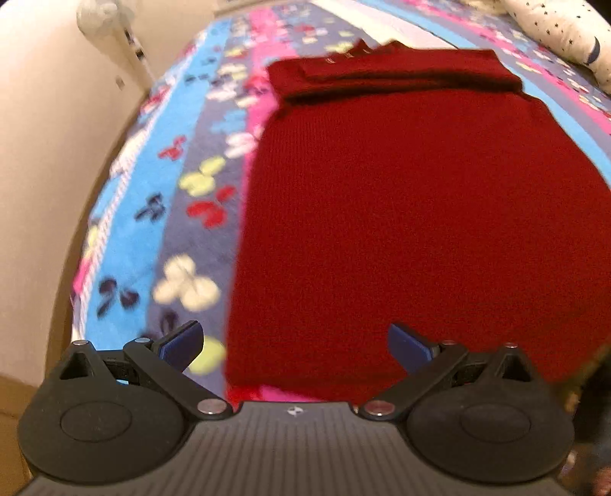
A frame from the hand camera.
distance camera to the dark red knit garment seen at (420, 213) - 24.9 centimetres.
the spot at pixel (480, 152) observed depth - 27.2 centimetres.
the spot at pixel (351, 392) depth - 19.2 centimetres.
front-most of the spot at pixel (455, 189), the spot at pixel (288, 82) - The spot at pixel (455, 189).
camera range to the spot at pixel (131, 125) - 155.0 centimetres.
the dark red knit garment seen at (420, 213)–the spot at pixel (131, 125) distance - 198.8 centimetres.
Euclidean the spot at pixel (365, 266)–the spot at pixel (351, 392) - 10.3 centimetres.
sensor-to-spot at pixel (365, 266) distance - 23.4 centimetres.
